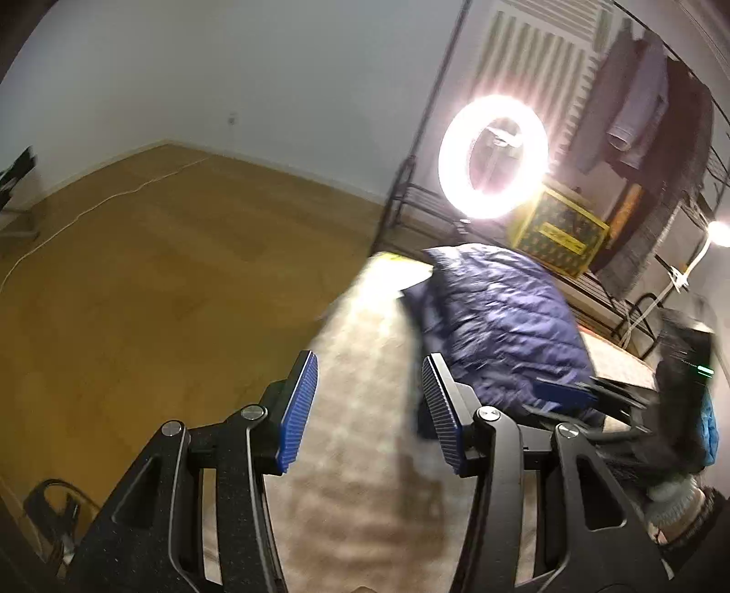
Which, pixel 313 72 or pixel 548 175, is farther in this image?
pixel 313 72

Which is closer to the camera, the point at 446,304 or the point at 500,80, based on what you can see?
the point at 446,304

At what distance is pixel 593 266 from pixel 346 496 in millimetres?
1156

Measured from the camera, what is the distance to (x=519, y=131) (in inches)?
17.52

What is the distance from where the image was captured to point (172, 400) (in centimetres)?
50.7

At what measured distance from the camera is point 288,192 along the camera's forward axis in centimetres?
132.0

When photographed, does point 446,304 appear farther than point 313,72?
No

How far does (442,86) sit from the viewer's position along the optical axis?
29.28 inches

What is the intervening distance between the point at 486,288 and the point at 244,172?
1508 millimetres

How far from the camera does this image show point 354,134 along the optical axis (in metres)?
1.316

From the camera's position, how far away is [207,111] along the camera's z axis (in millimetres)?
1485

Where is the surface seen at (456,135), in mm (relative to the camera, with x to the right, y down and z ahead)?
(144, -249, 387)

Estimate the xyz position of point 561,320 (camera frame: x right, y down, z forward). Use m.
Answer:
(0.317, 0.048, 0.376)

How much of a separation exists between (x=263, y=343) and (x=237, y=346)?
6.9 cm

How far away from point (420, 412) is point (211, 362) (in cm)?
54.2

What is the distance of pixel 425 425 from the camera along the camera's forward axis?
0.291m

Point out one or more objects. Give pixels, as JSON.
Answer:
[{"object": "rack", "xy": [607, 297]}]

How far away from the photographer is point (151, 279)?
2.369 ft
